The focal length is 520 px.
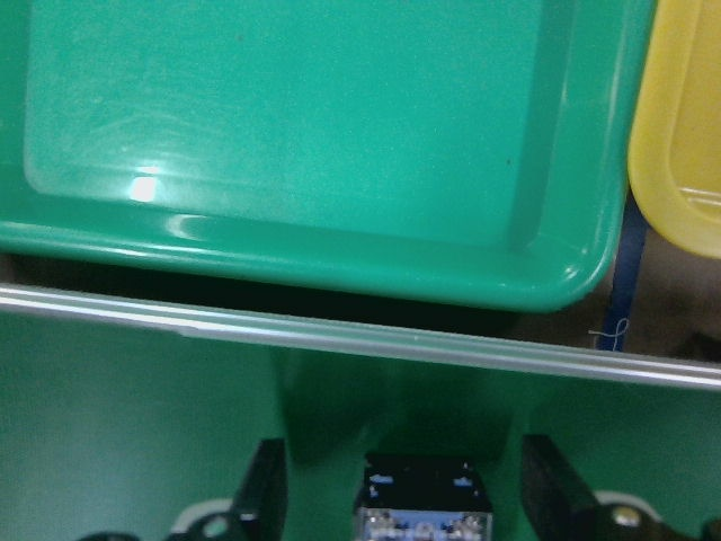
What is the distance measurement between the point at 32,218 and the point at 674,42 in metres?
0.23

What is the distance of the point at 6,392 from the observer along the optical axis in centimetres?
15.2

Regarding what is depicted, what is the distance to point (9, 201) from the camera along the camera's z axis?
0.20 meters

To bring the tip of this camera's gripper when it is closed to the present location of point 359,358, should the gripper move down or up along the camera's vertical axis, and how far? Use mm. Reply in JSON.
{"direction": "up", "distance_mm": 32}

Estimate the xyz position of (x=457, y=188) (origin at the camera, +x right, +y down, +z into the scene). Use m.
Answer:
(0.038, -0.033, 0.210)

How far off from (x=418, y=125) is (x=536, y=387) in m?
0.11

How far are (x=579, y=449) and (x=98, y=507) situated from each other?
144 millimetres

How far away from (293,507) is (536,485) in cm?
7.0

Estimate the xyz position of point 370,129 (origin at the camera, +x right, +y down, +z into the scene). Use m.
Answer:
(0.003, -0.056, 0.207)

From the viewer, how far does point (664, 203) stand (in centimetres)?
18.2

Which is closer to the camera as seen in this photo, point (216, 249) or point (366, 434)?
point (366, 434)

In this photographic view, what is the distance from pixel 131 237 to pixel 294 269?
0.199 ft

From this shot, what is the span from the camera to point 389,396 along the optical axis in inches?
5.93

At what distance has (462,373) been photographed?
0.15 m

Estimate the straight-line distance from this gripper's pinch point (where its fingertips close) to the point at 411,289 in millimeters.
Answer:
60

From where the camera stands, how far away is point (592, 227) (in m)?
0.19

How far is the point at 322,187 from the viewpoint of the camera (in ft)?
0.69

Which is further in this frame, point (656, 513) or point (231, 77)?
point (231, 77)

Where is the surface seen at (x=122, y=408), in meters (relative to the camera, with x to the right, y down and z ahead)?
(-0.070, 0.040, 0.152)

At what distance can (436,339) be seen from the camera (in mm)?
158

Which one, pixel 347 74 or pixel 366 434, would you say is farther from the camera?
pixel 347 74

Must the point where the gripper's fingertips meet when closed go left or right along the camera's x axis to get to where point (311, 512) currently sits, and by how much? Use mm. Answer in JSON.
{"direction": "left", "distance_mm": 27}

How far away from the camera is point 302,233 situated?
20.7 centimetres

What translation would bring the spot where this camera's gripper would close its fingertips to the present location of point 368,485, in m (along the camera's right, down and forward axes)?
(-0.010, 0.000, -0.019)

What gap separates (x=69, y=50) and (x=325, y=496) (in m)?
0.19
